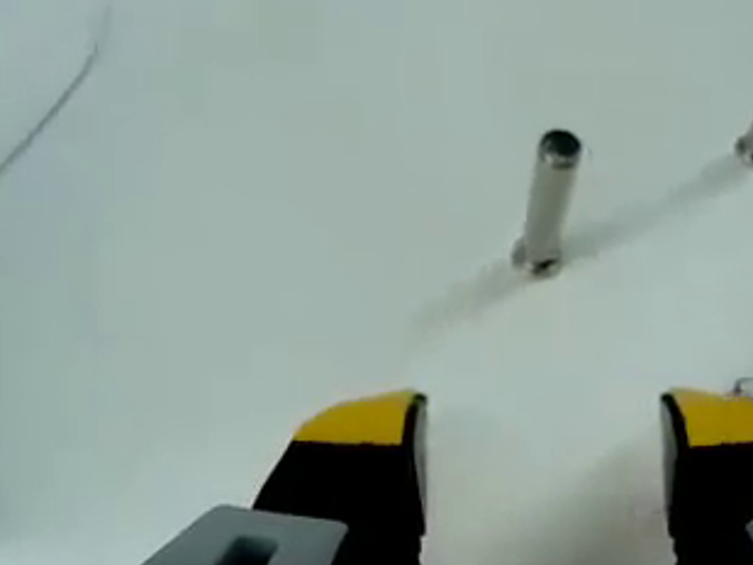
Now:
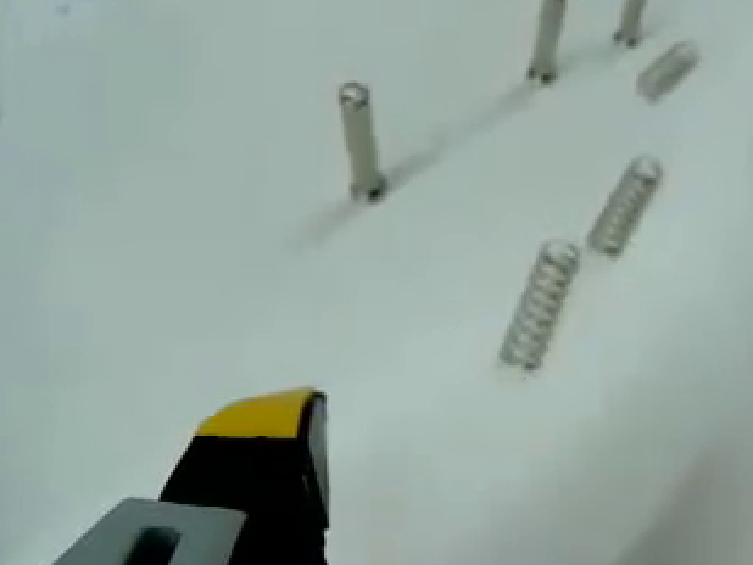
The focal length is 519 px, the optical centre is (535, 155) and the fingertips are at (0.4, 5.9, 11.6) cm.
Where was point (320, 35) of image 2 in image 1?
[495, 50]
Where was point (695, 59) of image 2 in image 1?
out of view
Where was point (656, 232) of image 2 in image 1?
out of view
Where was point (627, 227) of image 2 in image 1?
out of view
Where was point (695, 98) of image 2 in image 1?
out of view
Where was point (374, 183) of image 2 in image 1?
[547, 253]
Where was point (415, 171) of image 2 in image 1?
[597, 247]
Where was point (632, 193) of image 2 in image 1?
out of view
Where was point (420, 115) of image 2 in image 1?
[612, 178]
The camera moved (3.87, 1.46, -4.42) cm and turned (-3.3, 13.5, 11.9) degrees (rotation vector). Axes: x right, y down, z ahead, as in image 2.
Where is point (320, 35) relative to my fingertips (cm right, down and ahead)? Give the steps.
Match in image 1: (495, 50)
Lens distortion: too large to triangulate
Depth: about 29.1 cm
Right of the camera: about -13.1 cm
Down from the camera: about -7.3 cm
From the fingertips = (right, down, depth) - fingertips = (-13.1, -7.3, 29.1) - (0.4, 5.9, 11.6) = (-13.5, -13.2, 17.5) cm
Would closing now pinch that exact spot? no
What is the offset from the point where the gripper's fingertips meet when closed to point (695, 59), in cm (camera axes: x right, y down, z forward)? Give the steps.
Match in image 1: out of view, so can't triangulate
Depth: about 31.2 cm
Right of the camera: about 10.1 cm
Down from the camera: about -6.1 cm
From the fingertips = (right, down, depth) - fingertips = (10.1, -6.1, 31.2) - (0.4, 5.9, 11.6) = (9.7, -12.0, 19.6) cm
Would closing now pinch that exact spot? no
